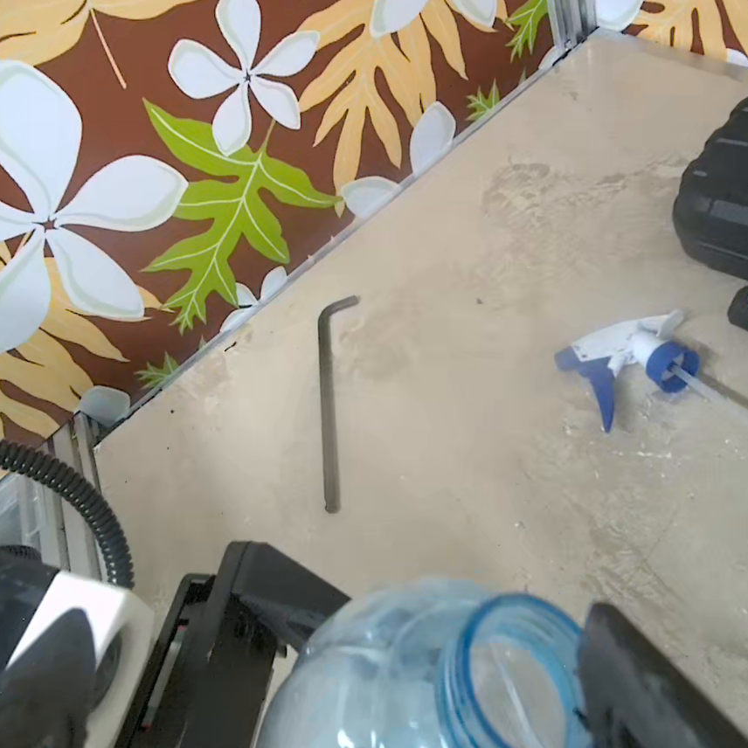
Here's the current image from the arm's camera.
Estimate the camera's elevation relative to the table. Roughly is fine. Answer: about 41 cm
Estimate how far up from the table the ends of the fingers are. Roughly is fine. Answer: about 32 cm
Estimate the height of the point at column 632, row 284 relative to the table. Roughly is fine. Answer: about 0 cm
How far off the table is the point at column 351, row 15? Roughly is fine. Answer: about 16 cm
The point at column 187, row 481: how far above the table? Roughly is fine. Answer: about 0 cm
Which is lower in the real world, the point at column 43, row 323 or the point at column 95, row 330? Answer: the point at column 95, row 330
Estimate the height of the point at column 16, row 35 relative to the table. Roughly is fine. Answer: about 31 cm
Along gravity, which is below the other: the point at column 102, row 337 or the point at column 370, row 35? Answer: the point at column 102, row 337
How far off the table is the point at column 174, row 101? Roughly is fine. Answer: about 20 cm
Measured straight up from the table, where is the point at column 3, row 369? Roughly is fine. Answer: about 10 cm
